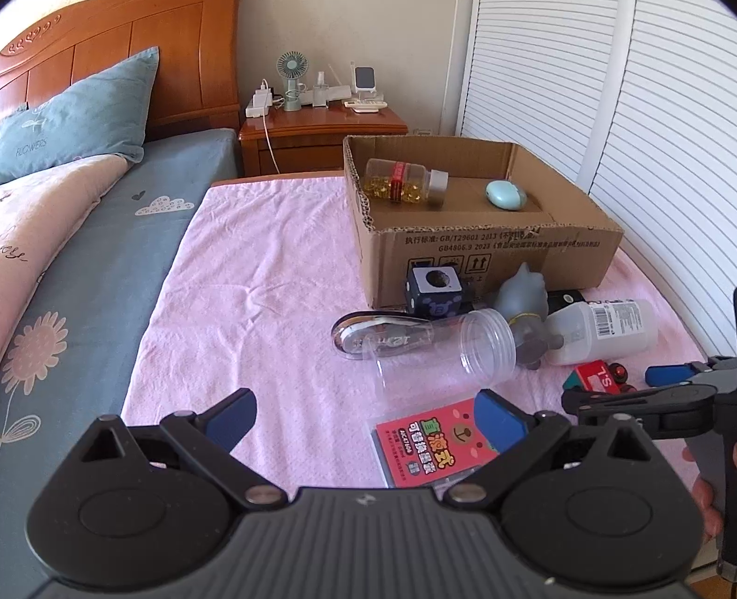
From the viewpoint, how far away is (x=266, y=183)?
1.455 feet

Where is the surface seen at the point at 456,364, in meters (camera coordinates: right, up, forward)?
(0.064, -0.048, 0.246)

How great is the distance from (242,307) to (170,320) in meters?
0.07

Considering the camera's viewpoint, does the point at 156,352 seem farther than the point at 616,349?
Yes

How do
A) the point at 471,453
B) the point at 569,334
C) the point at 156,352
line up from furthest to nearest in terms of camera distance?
the point at 156,352, the point at 569,334, the point at 471,453

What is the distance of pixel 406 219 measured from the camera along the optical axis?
357 millimetres

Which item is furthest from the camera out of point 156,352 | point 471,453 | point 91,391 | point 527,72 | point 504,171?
point 527,72

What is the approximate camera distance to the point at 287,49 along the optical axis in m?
0.97

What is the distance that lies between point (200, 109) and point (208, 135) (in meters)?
0.13

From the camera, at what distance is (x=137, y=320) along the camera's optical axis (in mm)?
366

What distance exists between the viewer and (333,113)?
37.68 inches

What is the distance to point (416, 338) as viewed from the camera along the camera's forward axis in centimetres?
23.8

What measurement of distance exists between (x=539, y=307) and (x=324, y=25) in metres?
1.23

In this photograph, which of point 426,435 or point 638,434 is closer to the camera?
point 638,434

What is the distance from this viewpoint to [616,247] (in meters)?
0.27

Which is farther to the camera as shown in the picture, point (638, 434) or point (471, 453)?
point (471, 453)

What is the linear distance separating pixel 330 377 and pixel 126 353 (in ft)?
0.89

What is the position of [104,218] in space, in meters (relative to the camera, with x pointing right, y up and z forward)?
(-0.535, 0.169, 0.539)

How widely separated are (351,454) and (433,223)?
0.806 ft

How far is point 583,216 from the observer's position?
1.045ft

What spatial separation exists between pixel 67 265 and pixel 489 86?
1.28 metres

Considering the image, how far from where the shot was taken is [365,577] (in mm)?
39

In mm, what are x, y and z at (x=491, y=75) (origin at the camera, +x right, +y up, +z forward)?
(419, 767, 950)
